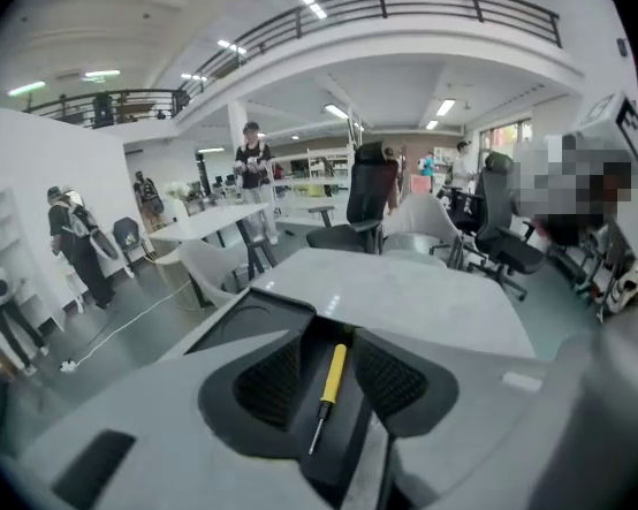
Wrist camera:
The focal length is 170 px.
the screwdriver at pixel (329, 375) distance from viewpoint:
0.230 m
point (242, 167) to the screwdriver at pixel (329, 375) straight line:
2.110 m
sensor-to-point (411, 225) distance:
1.101 m
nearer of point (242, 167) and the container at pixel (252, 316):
The container at pixel (252, 316)
